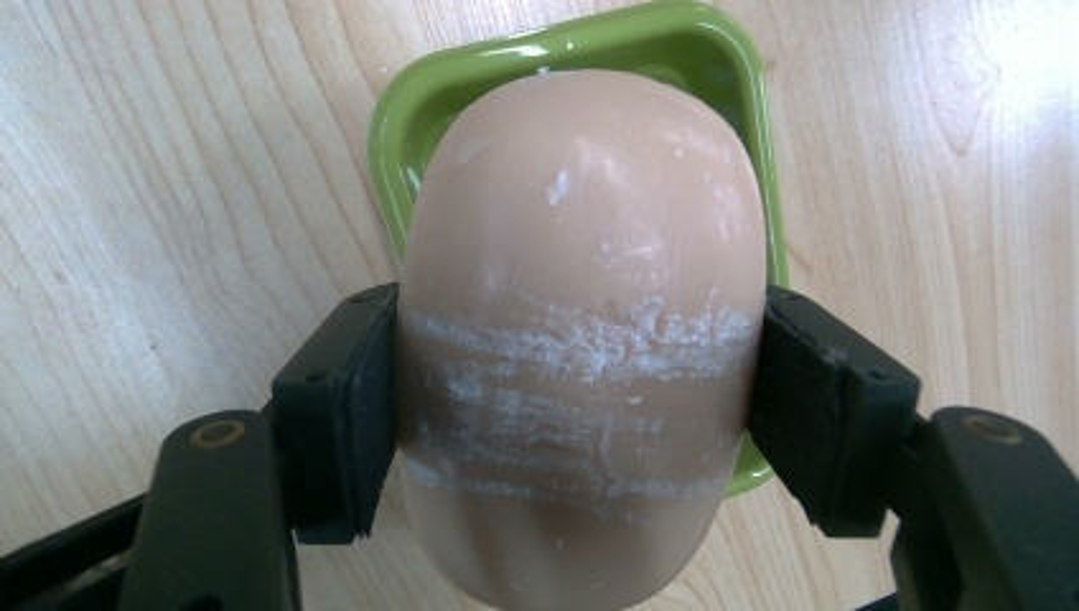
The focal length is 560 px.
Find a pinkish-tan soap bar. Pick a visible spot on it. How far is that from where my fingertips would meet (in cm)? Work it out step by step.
Where the fingertips would meet: pixel (582, 337), depth ≈ 11.2 cm
Pinkish-tan soap bar: pixel (581, 301), depth ≈ 6.6 cm
Forward = object depth - fingertip depth = 6.6 - 11.2 = -4.6 cm
Right of the fingertips ≈ -0.4 cm
Down from the fingertips ≈ -0.7 cm
Distance = sqrt(forward^2 + right^2 + down^2) = sqrt((-4.6)^2 + (-0.4)^2 + (-0.7)^2) = 4.7 cm
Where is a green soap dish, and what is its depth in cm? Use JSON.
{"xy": [673, 42], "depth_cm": 11.7}
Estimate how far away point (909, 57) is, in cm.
17.4
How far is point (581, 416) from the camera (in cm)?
6.9
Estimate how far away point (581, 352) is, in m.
0.07
